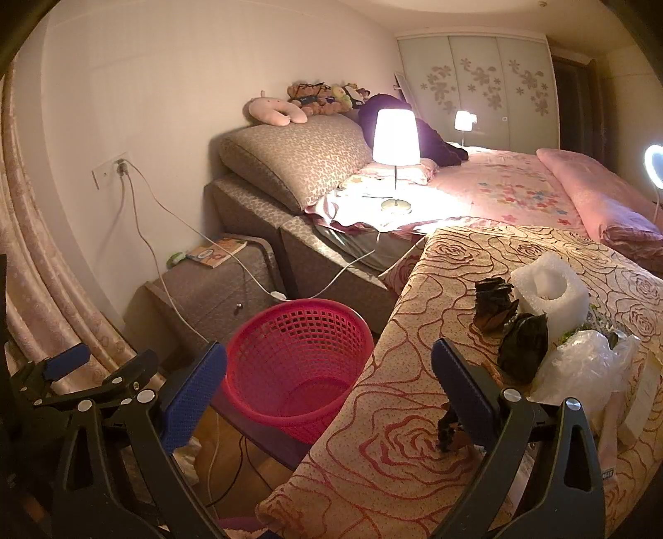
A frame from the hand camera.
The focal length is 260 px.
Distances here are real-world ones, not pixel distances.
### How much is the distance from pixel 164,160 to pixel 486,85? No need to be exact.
Pixel 164,160 and pixel 486,85 are 3659mm apart.

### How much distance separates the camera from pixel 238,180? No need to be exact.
In this image, the depth of pixel 238,180 is roughly 1034mm.

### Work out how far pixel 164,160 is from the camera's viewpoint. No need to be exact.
The range from the camera to pixel 164,160 is 834mm.

